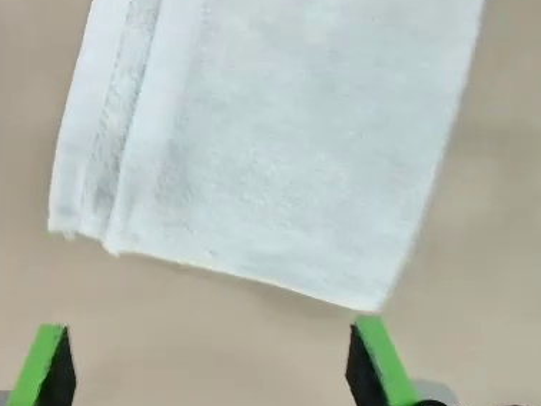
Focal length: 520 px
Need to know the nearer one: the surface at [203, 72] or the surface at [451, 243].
the surface at [203, 72]
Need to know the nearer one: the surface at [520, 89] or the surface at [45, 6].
the surface at [45, 6]
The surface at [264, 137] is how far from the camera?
25.1cm
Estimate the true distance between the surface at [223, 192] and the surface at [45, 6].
12.6cm
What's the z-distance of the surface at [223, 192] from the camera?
25.5cm
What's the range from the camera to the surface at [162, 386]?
27.8cm
